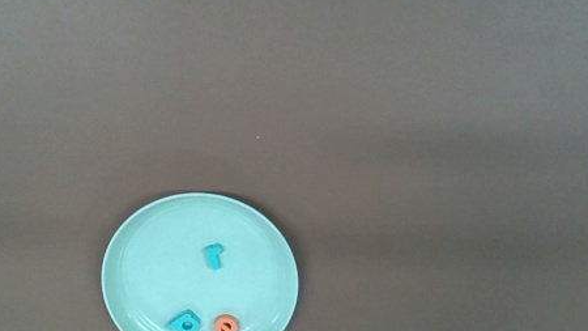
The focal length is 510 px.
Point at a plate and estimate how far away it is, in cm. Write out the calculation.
Location: (195, 258)
Edges: (102, 281), (297, 281)
Apparent size = 297 - 102 = 195 px
True size ≈ 19.7 cm
Distance = focal length * true size / apparent size = 510 * 19.7 / 195 = 51.5 cm
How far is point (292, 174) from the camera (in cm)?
48.9
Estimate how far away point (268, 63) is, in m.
0.455
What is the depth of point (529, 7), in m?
0.425
